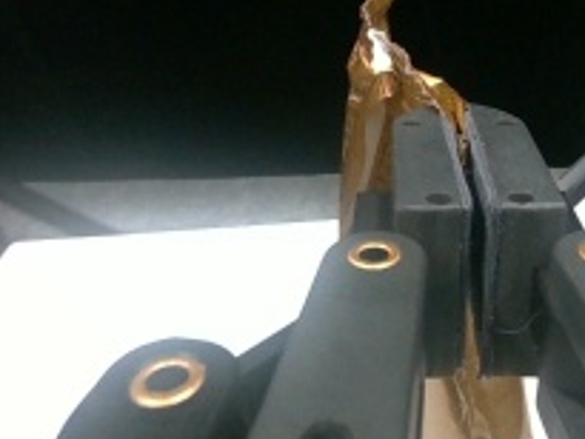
Estimate how far from the lens point x=104, y=166 is. Give it in m. Just the number.
1.34
Let me know the depth of point x=64, y=158. Give it in m. Just the number.
1.34
checking depth order, point x=52, y=195 or point x=532, y=317 nearer the camera?
point x=532, y=317
Calculate the distance from point x=104, y=166 to point x=52, y=195. Give it in m. Just the number.
0.18
